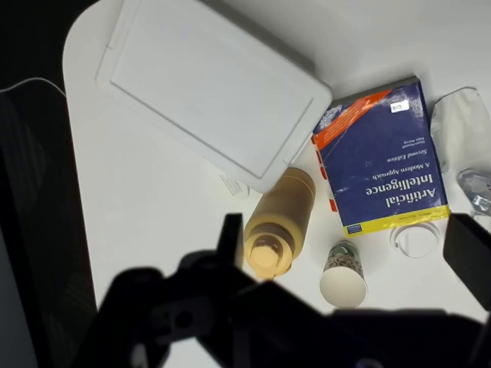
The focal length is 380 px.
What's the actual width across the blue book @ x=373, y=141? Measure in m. 0.181m.
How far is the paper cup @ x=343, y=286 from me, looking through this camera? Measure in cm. 65.8cm.
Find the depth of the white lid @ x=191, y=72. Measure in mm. 562mm.
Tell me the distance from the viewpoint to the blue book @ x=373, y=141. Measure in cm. 62.5cm.
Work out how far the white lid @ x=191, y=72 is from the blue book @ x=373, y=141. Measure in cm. 31.1cm.
